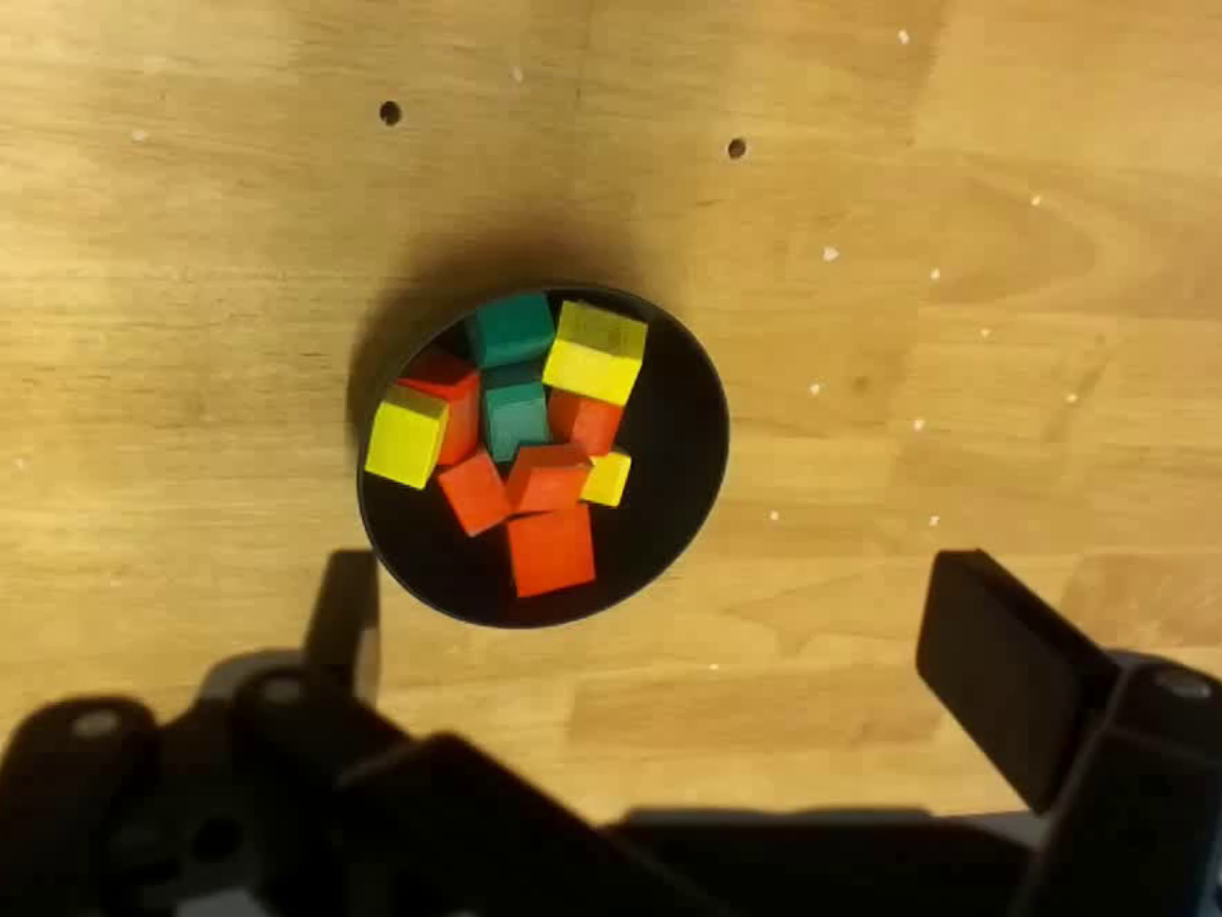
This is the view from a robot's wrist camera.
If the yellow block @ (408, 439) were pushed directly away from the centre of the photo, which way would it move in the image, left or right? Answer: Left.
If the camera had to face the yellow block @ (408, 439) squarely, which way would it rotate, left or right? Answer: Left.
